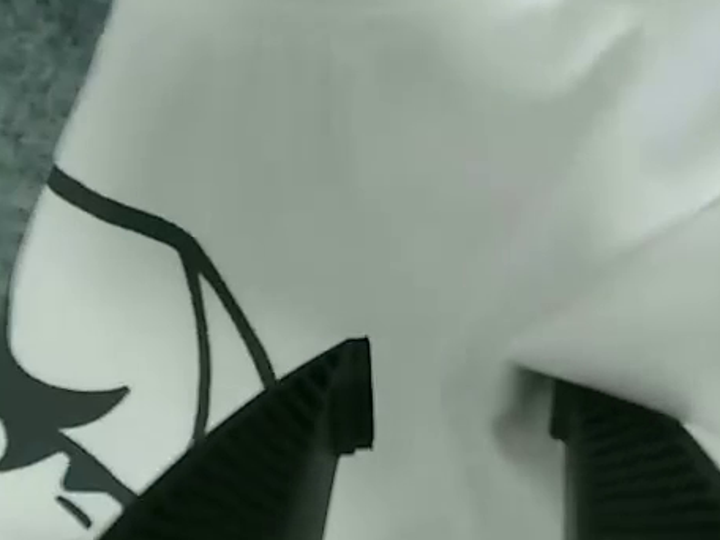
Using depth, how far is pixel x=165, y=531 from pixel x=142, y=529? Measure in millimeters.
That's roughly 3 millimeters.
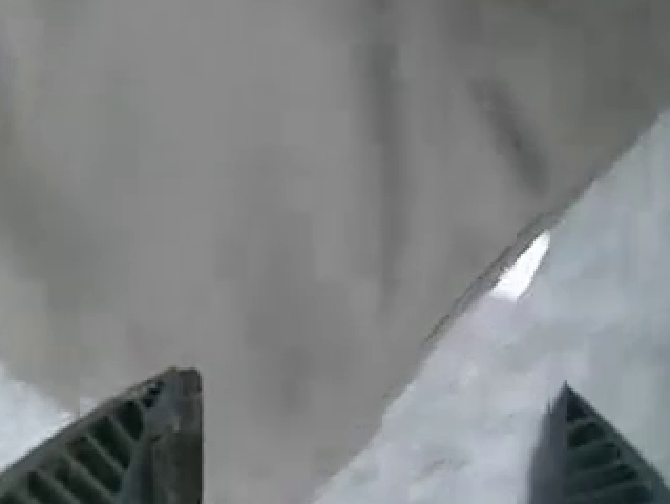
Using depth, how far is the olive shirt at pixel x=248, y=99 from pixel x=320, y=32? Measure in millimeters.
That's roughly 24 millimeters.
